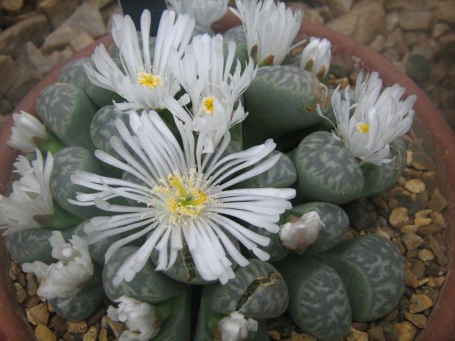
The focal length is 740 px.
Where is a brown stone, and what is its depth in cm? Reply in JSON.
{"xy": [414, 20], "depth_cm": 23.6}
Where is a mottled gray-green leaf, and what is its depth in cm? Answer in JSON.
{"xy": [368, 274], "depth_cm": 14.0}
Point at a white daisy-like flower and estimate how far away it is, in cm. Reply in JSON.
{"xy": [181, 199], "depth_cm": 13.2}
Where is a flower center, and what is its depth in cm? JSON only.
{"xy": [182, 196], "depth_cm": 13.3}
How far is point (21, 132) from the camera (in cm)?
15.1
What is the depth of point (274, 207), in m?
0.125
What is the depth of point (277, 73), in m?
0.140
